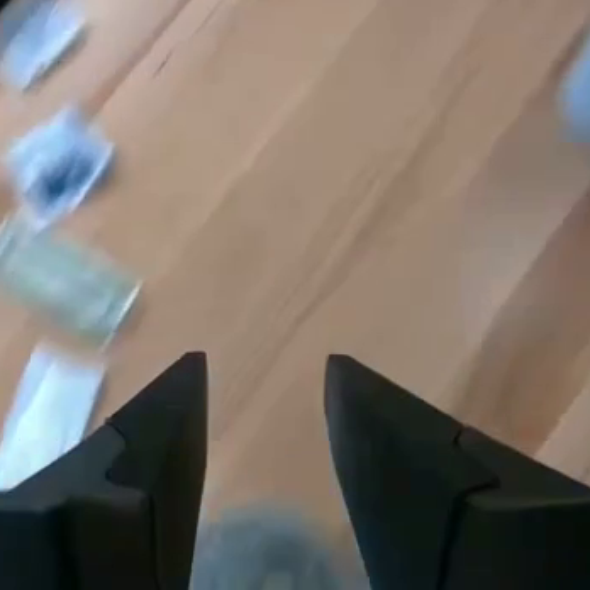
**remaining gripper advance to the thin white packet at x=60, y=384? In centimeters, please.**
14.0 cm.

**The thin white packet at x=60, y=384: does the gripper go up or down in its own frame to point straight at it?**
Down.

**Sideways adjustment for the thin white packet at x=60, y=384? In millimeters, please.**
Left by 91 mm.

